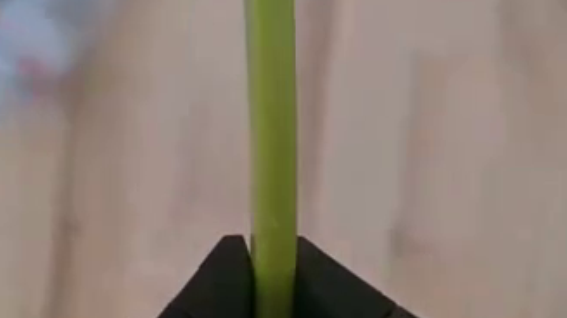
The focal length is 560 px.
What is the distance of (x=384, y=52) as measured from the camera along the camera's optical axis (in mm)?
319

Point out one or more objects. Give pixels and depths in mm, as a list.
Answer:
- yellow-green brush (272, 59): 97 mm

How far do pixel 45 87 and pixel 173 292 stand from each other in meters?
0.134

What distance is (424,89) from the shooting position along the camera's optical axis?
322 millimetres

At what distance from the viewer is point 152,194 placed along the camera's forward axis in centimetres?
30.3

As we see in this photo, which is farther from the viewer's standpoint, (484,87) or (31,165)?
(484,87)

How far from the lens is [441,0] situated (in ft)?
1.061

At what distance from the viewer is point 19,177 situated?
293mm

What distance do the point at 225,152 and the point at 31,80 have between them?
0.114 m

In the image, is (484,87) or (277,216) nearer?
(277,216)

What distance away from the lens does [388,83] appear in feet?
1.049

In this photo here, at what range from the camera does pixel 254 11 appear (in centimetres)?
9.6

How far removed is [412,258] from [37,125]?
22.1cm

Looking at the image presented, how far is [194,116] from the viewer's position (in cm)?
30.6

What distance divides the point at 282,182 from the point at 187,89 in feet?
0.705

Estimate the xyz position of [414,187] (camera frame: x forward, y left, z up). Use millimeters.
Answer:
(322, -71, -16)

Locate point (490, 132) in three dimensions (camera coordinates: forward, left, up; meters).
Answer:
(0.327, -0.114, 0.015)

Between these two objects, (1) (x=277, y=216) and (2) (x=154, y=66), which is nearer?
(1) (x=277, y=216)
